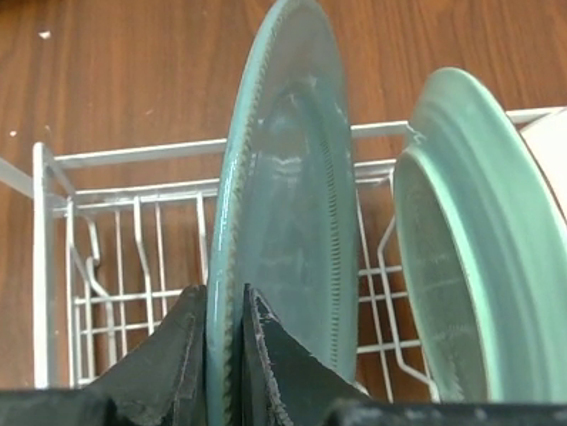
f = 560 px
Has the surface at (99, 171) got more than 80 centimetres of space between it and the camera?
no
Please identify which of the surface at (329, 272) and the surface at (305, 356) is nearest the camera.
the surface at (305, 356)
Distance of the surface at (268, 284) from the lens?
about 19.3 centimetres
Tell which is farther away: the surface at (450, 382) or the surface at (264, 217).
the surface at (450, 382)
What's the camera depth reading for the surface at (240, 220)?
about 11.4 centimetres
